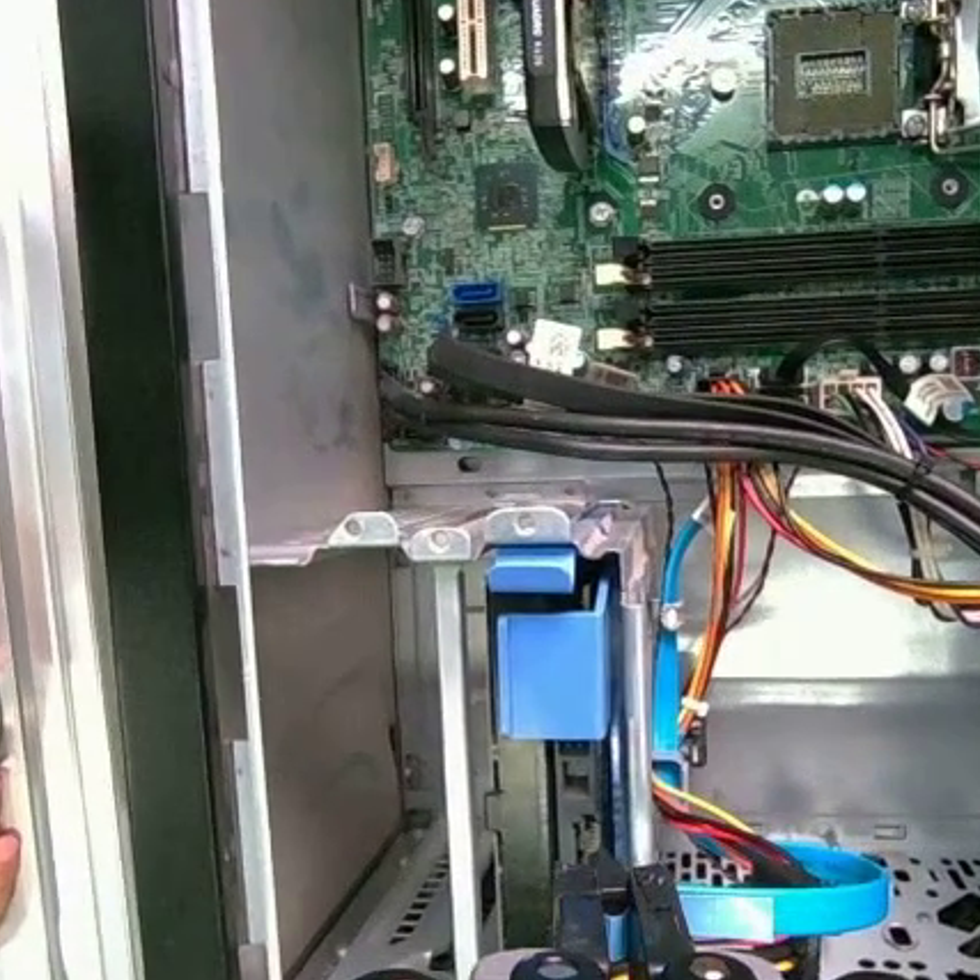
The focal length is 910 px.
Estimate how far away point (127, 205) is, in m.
0.169
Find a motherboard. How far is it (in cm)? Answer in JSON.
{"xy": [648, 184], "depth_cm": 30.6}
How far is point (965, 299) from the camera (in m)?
0.292
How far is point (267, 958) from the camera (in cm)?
19.0
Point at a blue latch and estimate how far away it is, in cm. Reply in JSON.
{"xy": [551, 655], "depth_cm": 18.4}
